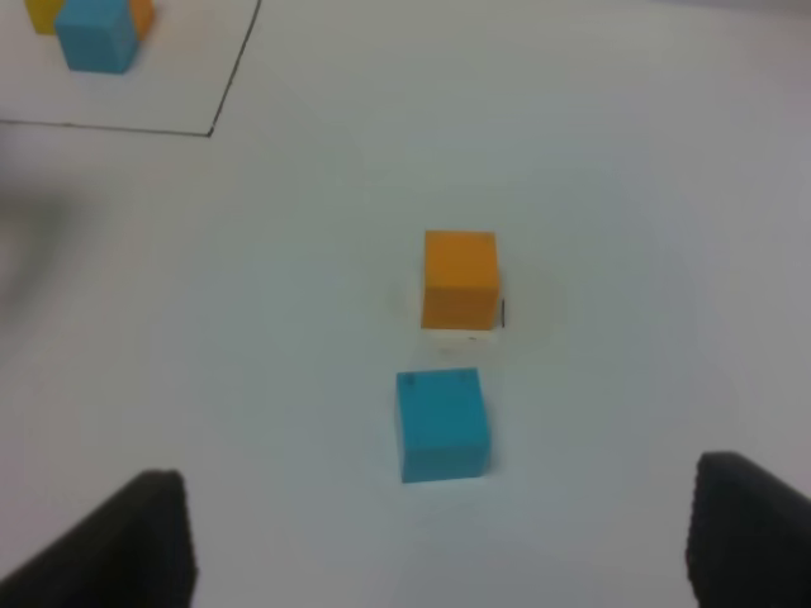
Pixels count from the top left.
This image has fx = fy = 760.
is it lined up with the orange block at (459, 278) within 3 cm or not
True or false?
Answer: false
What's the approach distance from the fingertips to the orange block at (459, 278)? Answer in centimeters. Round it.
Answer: 29 cm
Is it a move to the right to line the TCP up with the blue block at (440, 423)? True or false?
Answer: true
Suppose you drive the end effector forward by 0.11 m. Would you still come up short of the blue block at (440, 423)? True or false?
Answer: true
